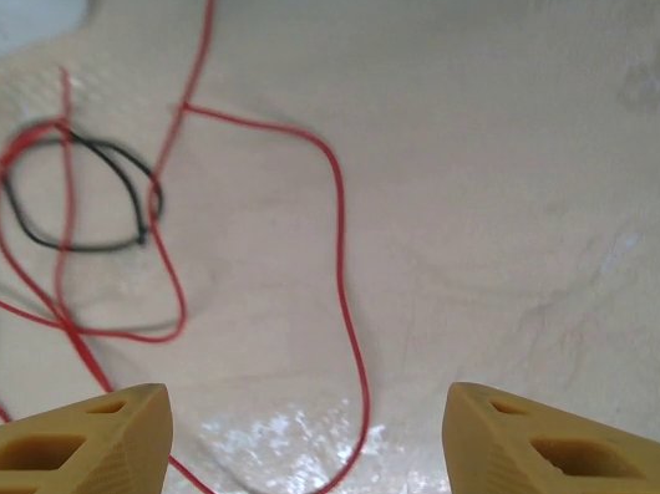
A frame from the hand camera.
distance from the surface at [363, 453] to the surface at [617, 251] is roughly 153 millimeters
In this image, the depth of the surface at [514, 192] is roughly 236 millimeters.
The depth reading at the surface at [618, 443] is 72 millimeters.
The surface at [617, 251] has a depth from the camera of 227 millimeters.
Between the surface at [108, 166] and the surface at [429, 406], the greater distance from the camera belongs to the surface at [108, 166].
